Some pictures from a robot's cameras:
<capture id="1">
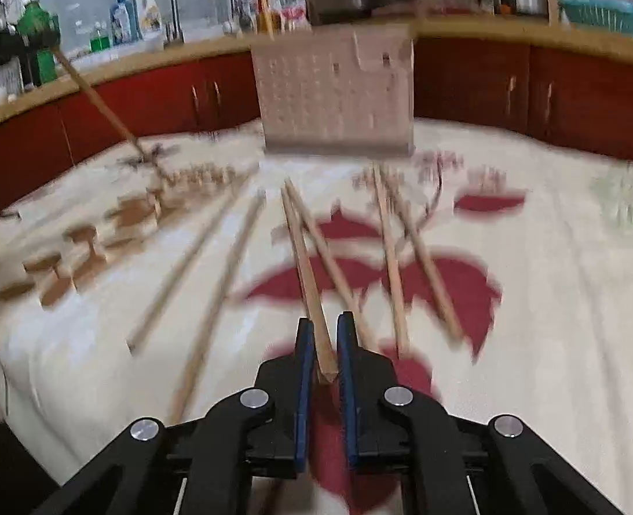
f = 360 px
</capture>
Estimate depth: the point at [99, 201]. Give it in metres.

0.38 m

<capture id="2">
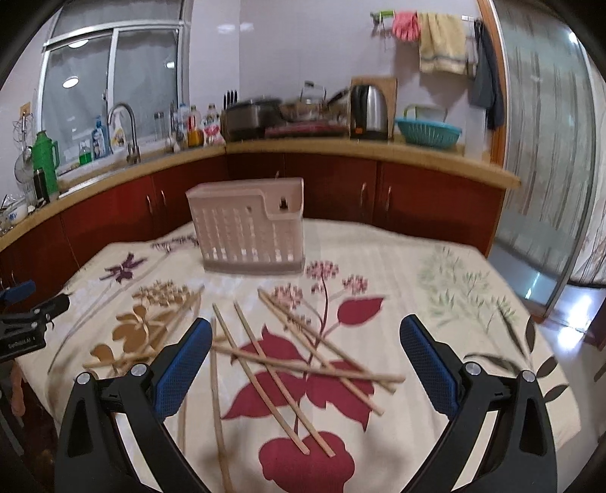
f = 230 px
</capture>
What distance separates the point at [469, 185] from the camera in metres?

0.48 m

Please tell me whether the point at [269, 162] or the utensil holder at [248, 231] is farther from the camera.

the point at [269, 162]

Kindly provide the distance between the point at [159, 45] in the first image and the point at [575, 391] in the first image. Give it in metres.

1.59 m

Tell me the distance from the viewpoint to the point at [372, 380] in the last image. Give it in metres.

0.22 m

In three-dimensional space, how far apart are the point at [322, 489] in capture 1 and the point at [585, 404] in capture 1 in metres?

0.12 m

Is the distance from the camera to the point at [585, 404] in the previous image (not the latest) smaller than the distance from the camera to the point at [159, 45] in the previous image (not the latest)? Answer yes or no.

yes

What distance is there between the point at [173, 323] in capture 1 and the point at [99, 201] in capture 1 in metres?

0.28 m

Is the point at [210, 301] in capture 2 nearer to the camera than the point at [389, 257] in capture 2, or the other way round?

the point at [210, 301] in capture 2

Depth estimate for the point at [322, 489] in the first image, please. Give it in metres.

0.11 m

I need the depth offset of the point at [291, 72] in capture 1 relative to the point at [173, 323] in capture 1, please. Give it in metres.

0.16 m

